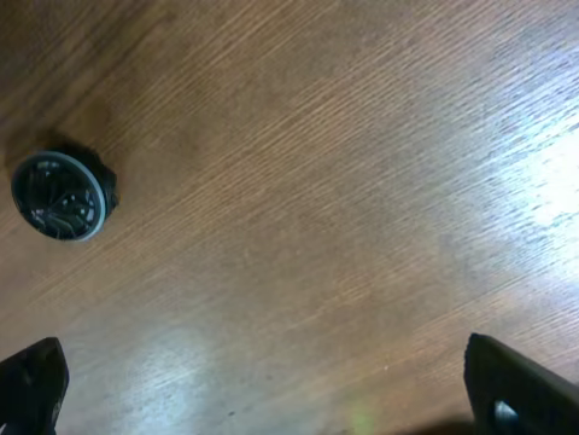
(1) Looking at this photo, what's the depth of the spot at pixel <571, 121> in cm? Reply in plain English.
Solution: The z-distance from the camera to the spot at pixel <571, 121> is 19.7 centimeters.
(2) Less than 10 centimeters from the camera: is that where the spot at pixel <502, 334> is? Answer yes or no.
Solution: No.
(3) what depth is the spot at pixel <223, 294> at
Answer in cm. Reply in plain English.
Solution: The depth at the spot at pixel <223, 294> is 24.7 centimeters.
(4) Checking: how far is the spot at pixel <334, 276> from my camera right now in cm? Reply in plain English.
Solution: The spot at pixel <334, 276> appears at a camera distance of 23.7 centimeters.
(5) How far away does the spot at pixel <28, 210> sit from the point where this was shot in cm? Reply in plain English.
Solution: Along the camera's viewing axis, the spot at pixel <28, 210> is 20.1 centimeters out.
